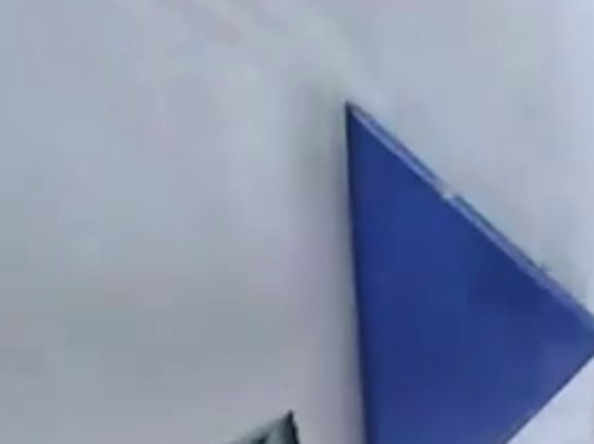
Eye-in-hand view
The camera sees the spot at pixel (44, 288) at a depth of 6.0 in.
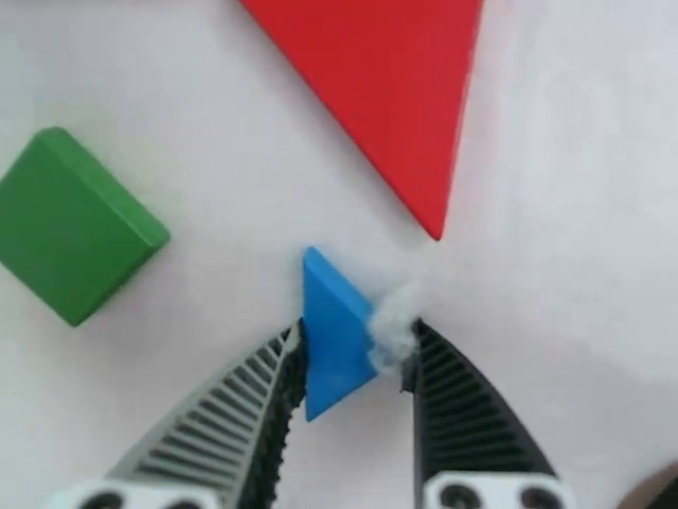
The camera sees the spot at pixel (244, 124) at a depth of 4.2 in.
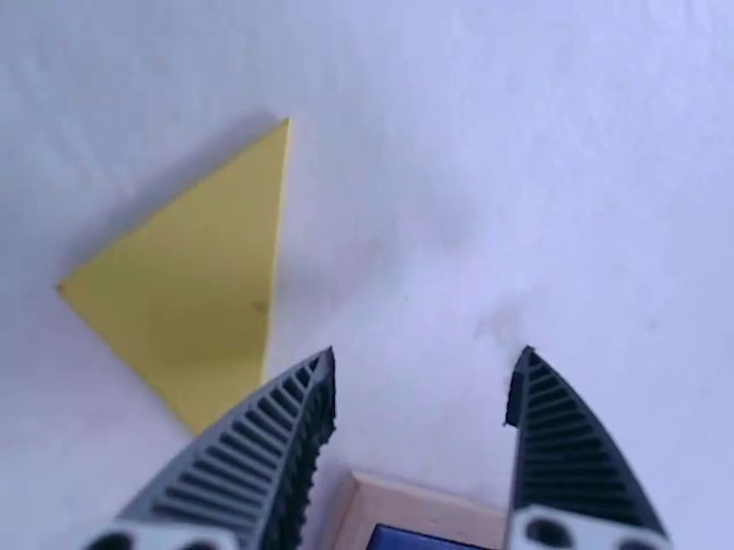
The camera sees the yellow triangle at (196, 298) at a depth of 5.2 in.
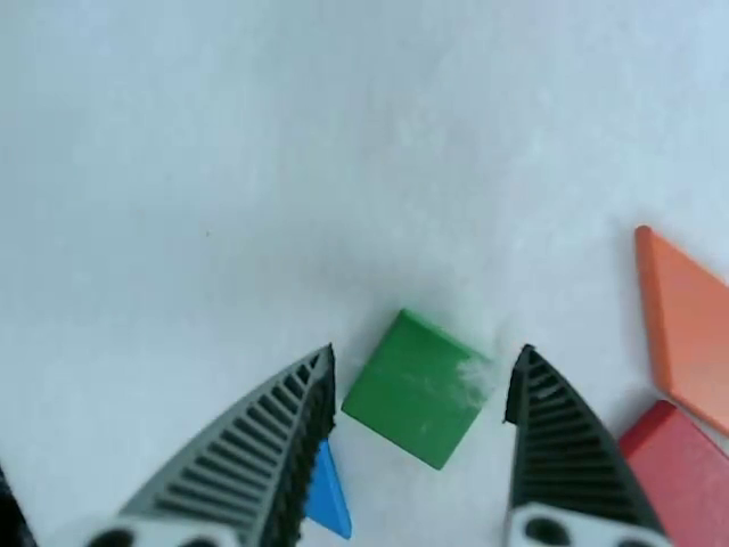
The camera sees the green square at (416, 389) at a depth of 5.9 in.
